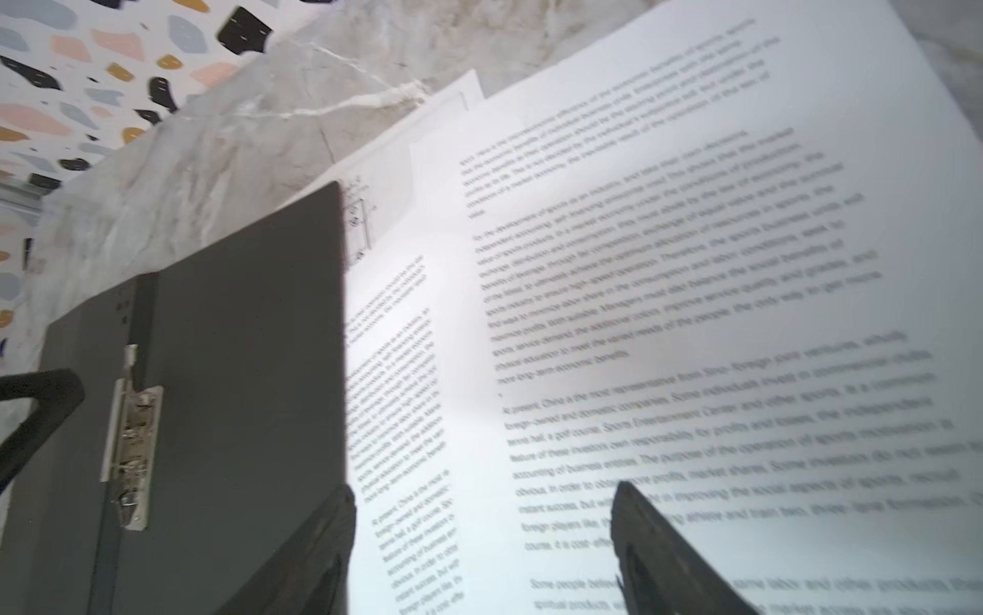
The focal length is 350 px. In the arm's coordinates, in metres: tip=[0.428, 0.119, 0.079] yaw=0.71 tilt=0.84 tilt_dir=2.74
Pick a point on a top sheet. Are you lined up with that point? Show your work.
Top sheet: at (691, 267)
Going straight down, the gripper lands at: (543, 465)
Gap right in the image ≈ 0.066 m
Gap up in the image ≈ 0.072 m
Image right, in the arm's axes = (cos(yaw), sin(yaw)) = (cos(0.71), sin(0.71)) = (0.758, 0.652)
Image up, in the arm's axes = (-sin(yaw), cos(yaw)) = (-0.652, 0.758)
Move = gap right · image right + gap up · image up = 0.066 · (0.758, 0.652) + 0.072 · (-0.652, 0.758) = (0.003, 0.098) m
New position = tip + move = (0.428, 0.119) + (0.003, 0.098) = (0.431, 0.217) m
Length of the move = √(0.003² + 0.098²) = 0.098 m
Lined up (within 0.02 m)? 0.098 ≥ 0.02, so no
